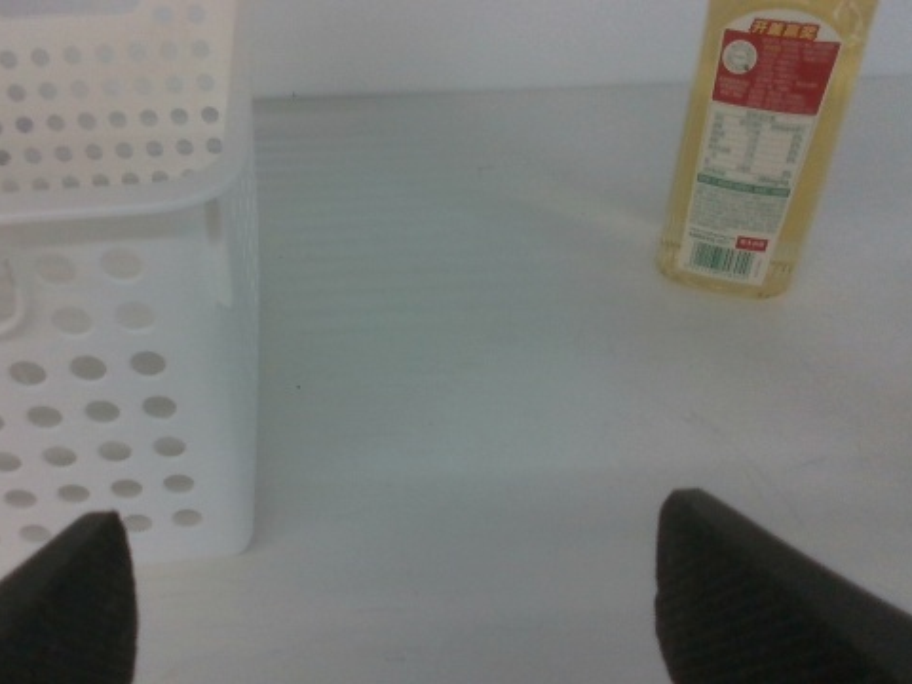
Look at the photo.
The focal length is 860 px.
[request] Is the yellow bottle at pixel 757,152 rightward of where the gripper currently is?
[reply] yes
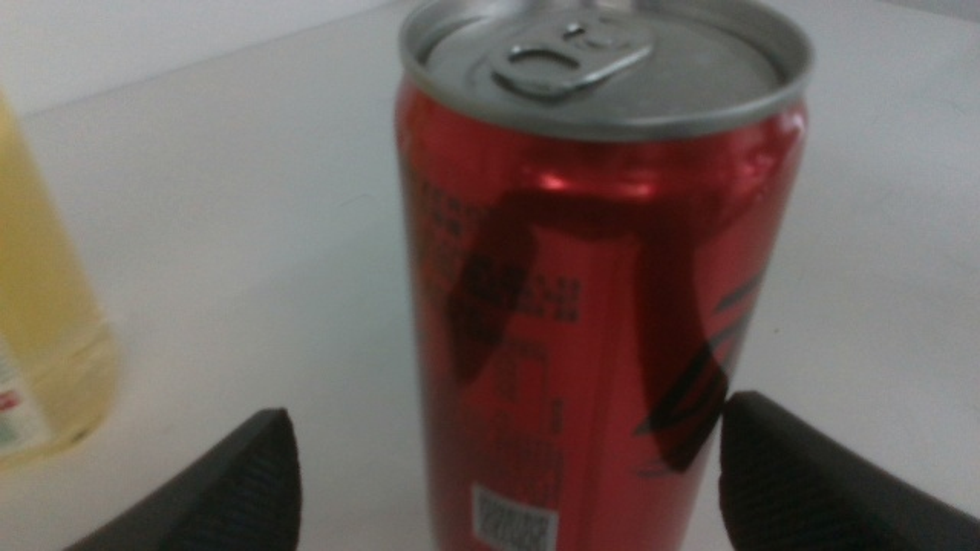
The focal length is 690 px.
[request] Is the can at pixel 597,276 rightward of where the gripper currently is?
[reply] yes
